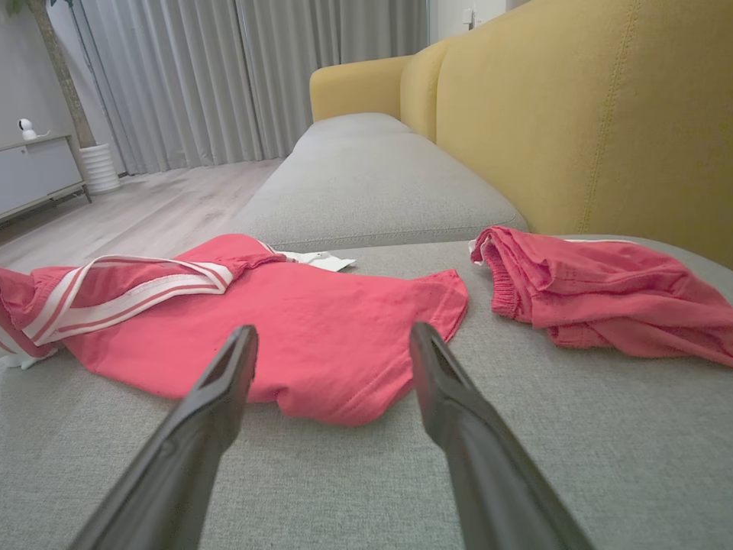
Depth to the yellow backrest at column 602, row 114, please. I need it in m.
approx. 0.528 m
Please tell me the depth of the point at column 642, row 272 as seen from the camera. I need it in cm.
approx. 25.3 cm
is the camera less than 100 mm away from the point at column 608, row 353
no
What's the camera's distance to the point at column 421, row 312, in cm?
approx. 28.9 cm
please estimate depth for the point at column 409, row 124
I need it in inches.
approx. 83.2 in
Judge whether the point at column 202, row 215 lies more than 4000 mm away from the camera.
no
